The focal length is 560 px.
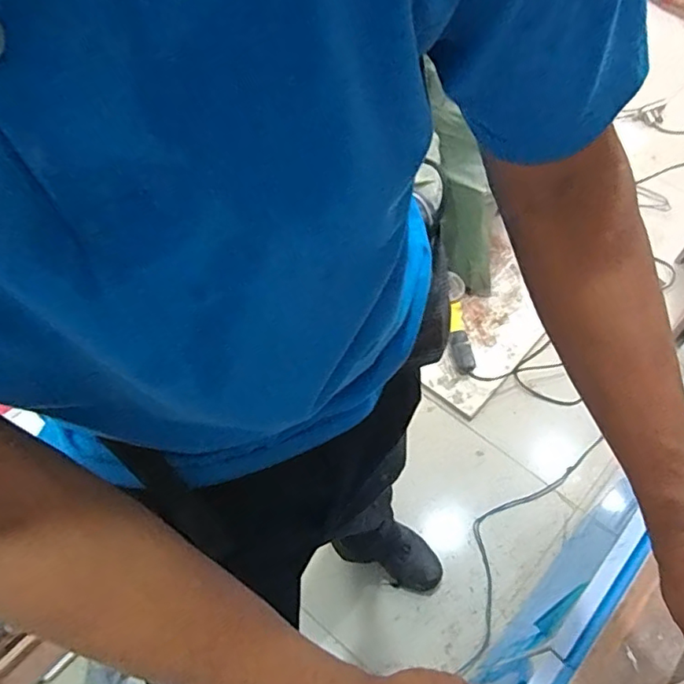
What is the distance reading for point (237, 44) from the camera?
19.9cm

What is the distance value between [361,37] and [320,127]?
1.44 inches

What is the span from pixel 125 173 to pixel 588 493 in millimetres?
1350

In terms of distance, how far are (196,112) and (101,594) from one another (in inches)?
9.36

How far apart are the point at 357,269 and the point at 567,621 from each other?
428 mm

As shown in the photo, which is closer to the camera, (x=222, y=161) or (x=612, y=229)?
(x=222, y=161)

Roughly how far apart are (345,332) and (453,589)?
1.073 metres

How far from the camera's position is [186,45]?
0.194 m

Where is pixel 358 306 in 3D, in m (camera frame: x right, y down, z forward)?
(0.014, -0.019, 0.347)

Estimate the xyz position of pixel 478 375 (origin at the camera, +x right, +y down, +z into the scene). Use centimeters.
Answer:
(39.1, 9.9, 150.8)

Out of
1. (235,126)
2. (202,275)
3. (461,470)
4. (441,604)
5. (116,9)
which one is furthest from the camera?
(461,470)

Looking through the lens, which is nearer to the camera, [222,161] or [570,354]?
[222,161]

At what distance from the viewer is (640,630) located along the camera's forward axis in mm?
441

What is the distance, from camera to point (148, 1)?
7.14 inches

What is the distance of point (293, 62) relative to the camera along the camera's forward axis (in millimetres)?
211

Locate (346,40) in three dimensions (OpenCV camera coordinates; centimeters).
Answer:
(0.5, -10.3, 21.1)

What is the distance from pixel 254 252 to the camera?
0.272 metres

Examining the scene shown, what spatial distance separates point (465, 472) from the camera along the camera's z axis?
1.378 metres

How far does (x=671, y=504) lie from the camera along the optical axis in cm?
31.9

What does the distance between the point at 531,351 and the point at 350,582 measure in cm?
79.0

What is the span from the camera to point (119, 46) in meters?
0.188

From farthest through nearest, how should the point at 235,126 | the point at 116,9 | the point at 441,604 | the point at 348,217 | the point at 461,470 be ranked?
1. the point at 461,470
2. the point at 441,604
3. the point at 348,217
4. the point at 235,126
5. the point at 116,9

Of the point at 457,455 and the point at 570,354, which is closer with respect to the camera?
the point at 570,354
